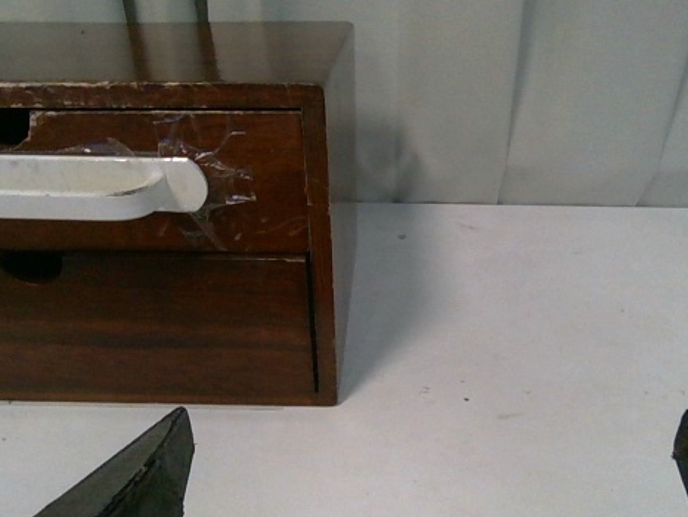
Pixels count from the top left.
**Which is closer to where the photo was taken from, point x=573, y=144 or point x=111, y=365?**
Of point x=573, y=144 and point x=111, y=365, the one in front from the camera's view is point x=111, y=365.

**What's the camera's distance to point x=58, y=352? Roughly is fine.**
Relative to the camera, point x=58, y=352 sits at a depth of 38 cm.

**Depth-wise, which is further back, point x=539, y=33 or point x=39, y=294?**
Out of point x=539, y=33 and point x=39, y=294, the one further from the camera is point x=539, y=33.

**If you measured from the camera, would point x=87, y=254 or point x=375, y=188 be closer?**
Between point x=87, y=254 and point x=375, y=188, the one more in the foreground is point x=87, y=254.

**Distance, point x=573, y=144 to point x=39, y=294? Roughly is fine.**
Point x=573, y=144 and point x=39, y=294 are 53 cm apart.

